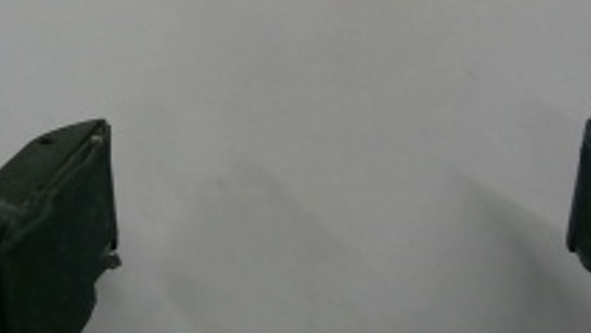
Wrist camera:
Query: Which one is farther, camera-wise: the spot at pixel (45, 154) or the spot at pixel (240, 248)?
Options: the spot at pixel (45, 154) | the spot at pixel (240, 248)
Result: the spot at pixel (240, 248)
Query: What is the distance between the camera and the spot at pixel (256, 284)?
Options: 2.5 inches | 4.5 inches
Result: 4.5 inches
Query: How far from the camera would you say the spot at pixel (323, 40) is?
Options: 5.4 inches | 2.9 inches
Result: 5.4 inches
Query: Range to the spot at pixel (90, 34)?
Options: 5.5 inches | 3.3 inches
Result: 5.5 inches
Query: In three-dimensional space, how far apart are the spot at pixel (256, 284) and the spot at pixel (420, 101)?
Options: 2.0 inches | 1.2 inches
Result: 2.0 inches
